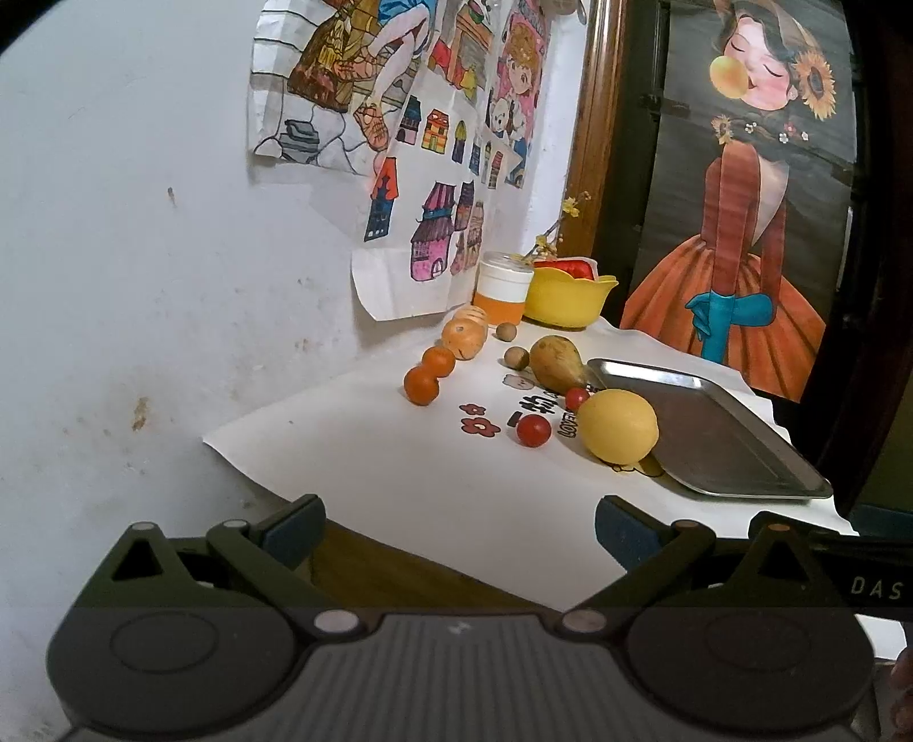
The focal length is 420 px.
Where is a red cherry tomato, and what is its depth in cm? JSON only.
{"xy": [534, 430], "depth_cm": 30.4}
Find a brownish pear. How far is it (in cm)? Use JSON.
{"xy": [557, 363], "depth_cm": 40.9}
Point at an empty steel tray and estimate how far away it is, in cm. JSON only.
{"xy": [736, 457], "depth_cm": 34.8}
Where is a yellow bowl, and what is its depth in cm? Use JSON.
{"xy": [568, 300], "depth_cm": 66.1}
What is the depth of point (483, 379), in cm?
42.7
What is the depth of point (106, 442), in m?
0.170
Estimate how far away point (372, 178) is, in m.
0.324
